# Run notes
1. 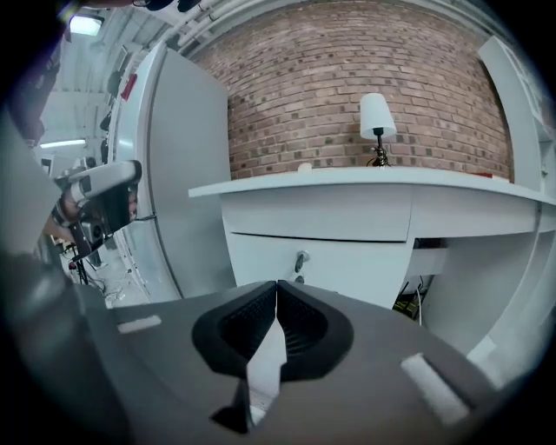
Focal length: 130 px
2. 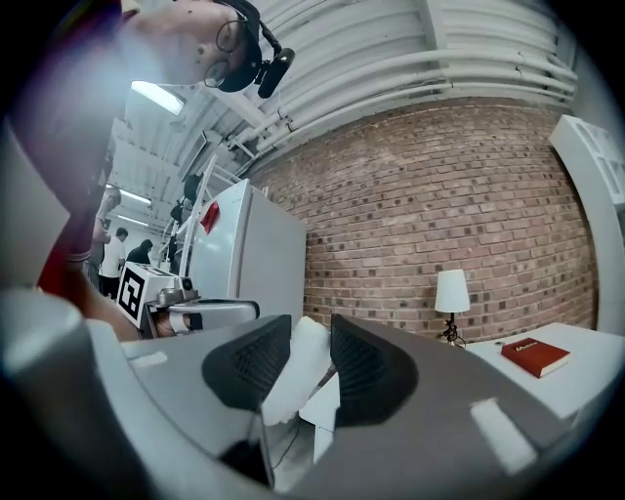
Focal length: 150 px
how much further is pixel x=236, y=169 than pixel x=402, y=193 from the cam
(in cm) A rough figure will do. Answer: It's 133 cm deeper.
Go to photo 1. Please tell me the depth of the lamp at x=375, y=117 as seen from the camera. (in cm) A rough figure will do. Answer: I'd say 39 cm.
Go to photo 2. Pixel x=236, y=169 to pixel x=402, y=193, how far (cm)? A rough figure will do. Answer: Straight line: 247 cm.
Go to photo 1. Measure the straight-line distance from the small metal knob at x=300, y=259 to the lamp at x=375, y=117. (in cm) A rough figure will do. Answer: The distance is about 63 cm.
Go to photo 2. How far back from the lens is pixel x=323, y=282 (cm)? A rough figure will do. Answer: Roughly 100 cm.
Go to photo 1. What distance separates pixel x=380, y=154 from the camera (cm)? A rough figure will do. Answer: It's roughly 45 cm from the lens.
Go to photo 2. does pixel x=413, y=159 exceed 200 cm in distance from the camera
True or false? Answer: false
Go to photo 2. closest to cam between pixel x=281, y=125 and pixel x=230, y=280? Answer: Pixel x=230, y=280 is closer to the camera.
